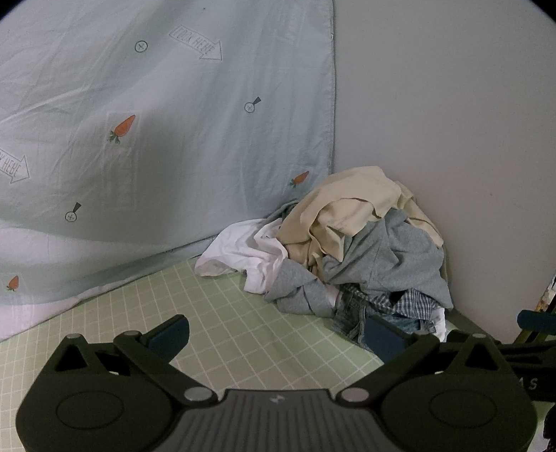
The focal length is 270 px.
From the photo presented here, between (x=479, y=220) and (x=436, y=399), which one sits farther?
(x=479, y=220)

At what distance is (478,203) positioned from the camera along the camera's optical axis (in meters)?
0.423

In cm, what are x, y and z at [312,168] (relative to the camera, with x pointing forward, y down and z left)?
(79.3, -17.6, -10.4)

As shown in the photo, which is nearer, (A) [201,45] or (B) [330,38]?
(A) [201,45]

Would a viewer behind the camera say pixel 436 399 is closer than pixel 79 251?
Yes

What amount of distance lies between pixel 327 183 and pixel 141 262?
48.1cm

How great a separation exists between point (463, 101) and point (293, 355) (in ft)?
1.940

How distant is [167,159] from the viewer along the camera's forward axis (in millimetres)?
544

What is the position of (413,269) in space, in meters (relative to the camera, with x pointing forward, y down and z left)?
(0.406, 0.070, -0.230)

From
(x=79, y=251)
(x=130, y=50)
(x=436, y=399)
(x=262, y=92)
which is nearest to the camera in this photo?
(x=436, y=399)

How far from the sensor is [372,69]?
56.7 centimetres

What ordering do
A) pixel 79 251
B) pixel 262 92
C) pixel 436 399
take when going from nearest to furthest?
pixel 436 399, pixel 79 251, pixel 262 92

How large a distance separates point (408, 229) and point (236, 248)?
40.7 cm

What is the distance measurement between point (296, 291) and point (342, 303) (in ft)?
0.311

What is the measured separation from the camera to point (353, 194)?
0.466 m

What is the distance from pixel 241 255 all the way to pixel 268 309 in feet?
0.551

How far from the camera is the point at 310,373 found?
1.255 feet

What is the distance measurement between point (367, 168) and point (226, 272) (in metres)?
0.400

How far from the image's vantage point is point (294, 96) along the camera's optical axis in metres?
0.660

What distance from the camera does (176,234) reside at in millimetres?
623

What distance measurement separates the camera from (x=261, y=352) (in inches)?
16.58

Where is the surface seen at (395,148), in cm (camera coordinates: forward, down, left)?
(58.5, -19.5, -28.4)

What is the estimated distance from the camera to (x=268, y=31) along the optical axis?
0.541m
